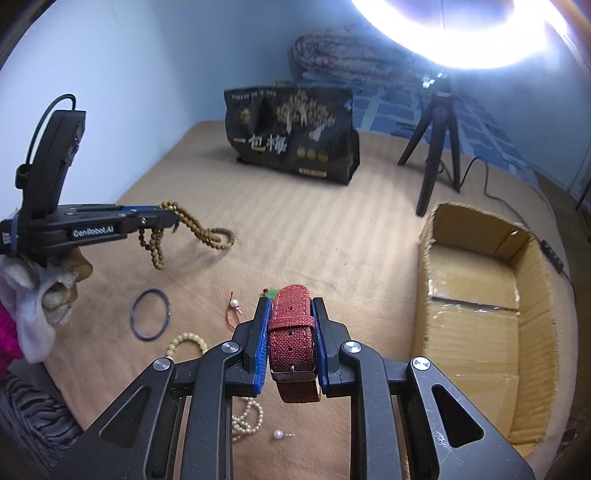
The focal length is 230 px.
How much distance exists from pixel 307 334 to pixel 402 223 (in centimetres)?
24.7

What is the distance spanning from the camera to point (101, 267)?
0.30 metres

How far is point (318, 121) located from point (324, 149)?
43 mm

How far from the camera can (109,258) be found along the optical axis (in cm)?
30.9

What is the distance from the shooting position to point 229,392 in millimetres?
64

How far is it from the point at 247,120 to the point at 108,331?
0.40 meters

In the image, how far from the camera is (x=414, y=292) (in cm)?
21.7

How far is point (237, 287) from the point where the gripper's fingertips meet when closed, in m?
0.14

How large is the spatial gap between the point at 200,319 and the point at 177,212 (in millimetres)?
118

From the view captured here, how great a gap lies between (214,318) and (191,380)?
0.576ft

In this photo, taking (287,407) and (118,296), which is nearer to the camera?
(287,407)

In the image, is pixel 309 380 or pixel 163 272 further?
pixel 163 272

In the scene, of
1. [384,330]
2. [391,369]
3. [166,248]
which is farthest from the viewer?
[166,248]

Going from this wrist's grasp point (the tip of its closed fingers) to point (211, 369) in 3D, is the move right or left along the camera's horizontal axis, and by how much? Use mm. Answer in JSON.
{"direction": "left", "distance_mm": 28}

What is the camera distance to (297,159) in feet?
1.12

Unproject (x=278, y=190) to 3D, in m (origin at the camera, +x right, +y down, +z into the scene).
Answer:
(-0.020, -0.086, 0.347)

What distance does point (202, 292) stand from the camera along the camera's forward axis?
25.2cm

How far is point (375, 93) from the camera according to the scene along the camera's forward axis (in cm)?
68.8

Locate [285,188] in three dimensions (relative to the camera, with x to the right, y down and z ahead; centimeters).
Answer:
(-0.8, -8.9, 34.8)

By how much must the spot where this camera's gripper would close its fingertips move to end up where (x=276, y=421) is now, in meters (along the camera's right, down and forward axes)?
(-0.014, 0.121, 0.029)

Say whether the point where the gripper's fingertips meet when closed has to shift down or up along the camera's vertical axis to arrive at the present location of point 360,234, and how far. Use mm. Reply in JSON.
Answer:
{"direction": "up", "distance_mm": 50}

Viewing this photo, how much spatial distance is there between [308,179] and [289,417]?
326 mm

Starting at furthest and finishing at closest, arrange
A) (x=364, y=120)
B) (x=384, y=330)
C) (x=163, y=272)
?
(x=364, y=120) > (x=163, y=272) > (x=384, y=330)

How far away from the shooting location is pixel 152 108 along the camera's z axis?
1.371ft

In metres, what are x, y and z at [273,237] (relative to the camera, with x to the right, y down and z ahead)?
(-0.022, -0.010, 0.289)

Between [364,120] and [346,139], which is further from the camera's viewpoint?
[364,120]

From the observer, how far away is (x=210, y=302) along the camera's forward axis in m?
0.24
